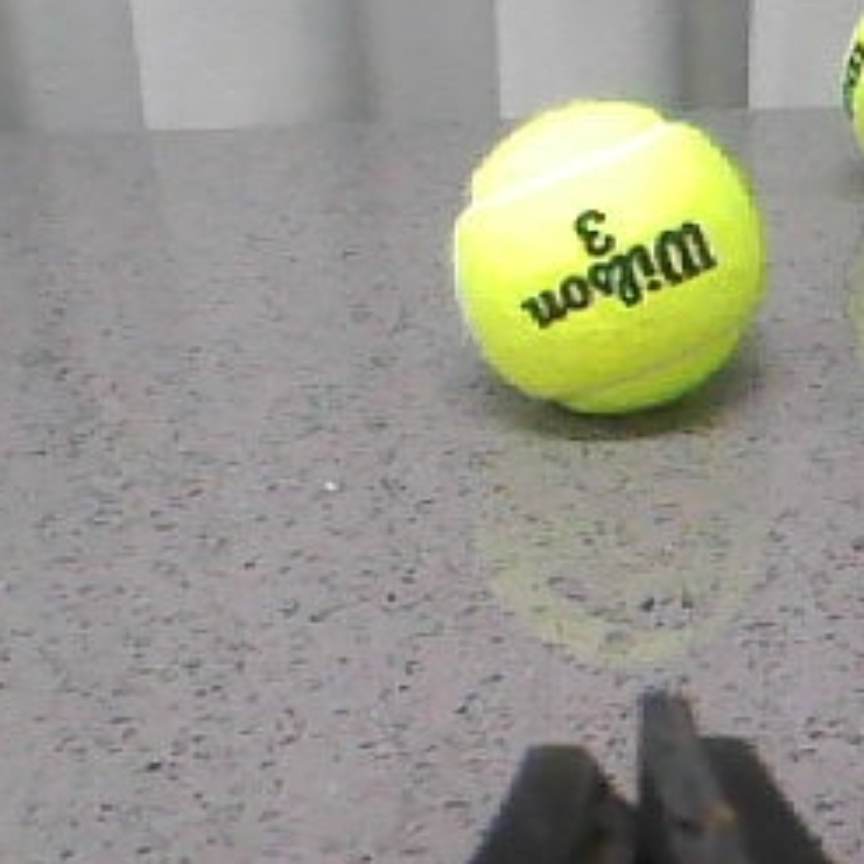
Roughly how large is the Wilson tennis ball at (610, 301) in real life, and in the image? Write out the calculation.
Real size ≈ 6.9 cm
Edge pixels: (610, 103), (610, 411)
Apparent size = 411 − 103 = 308 px
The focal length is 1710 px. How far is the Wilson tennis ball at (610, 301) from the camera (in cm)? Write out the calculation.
Depth = focal length × real size / apparent size = 1710 × 6.9 / 308 = 38.3 cm
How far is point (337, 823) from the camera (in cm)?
26.3
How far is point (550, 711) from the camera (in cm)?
28.8
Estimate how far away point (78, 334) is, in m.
0.48
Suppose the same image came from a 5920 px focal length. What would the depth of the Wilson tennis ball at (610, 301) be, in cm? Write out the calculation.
Depth = focal length × real size / apparent size = 5920 × 6.9 / 308 = 132.6 cm
